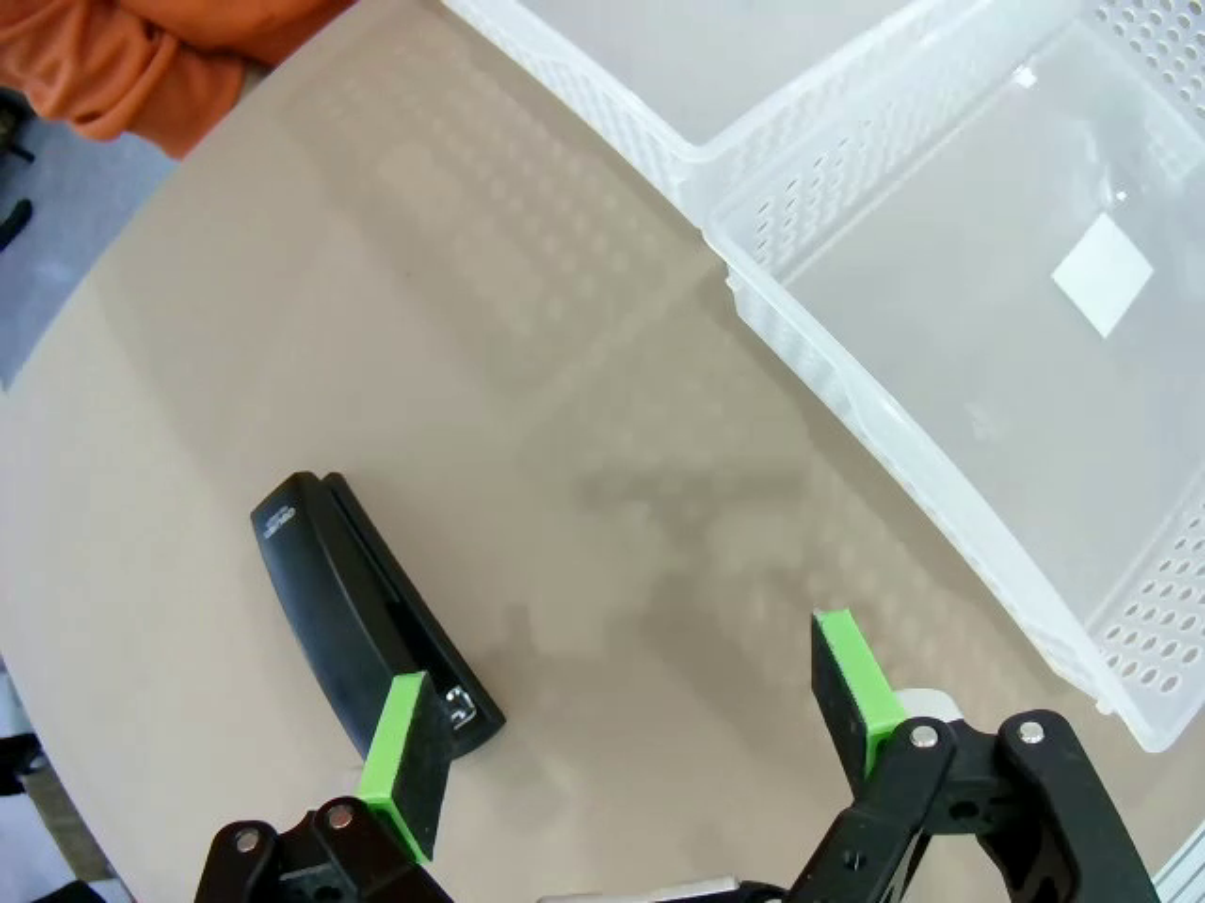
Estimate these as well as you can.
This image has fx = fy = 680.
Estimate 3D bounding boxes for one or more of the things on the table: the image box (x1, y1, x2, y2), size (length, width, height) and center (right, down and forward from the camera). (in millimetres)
- black stapler: [250, 472, 505, 758], [116, 33, 51], [-83, 61, 229] mm

